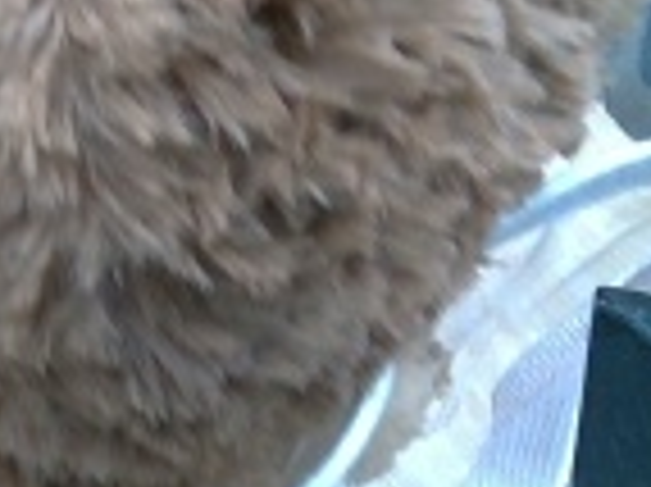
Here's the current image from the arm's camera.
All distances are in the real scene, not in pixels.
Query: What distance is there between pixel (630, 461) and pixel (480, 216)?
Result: 5.5 centimeters.
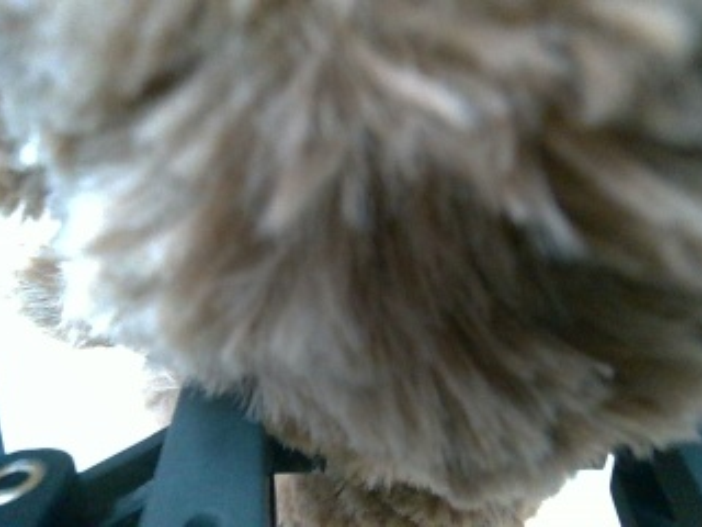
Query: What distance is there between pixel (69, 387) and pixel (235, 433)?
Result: 18.8 centimeters.
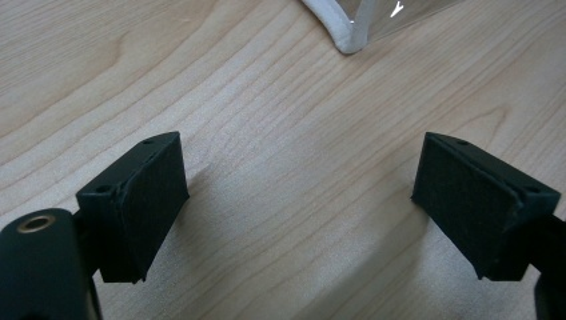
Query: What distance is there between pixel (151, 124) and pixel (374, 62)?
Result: 10.1 centimeters.
